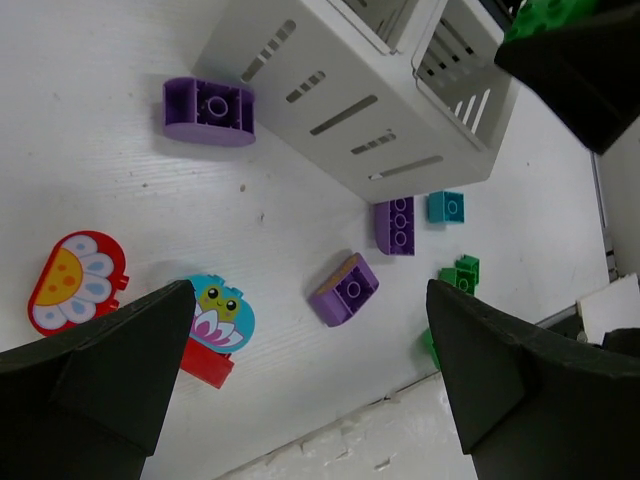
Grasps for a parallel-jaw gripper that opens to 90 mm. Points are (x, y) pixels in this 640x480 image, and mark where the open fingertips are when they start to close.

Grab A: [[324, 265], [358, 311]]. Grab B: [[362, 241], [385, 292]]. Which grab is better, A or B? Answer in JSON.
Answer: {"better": "A", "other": "misses"}

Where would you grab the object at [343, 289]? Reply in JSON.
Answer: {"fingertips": [[321, 251], [366, 318]]}

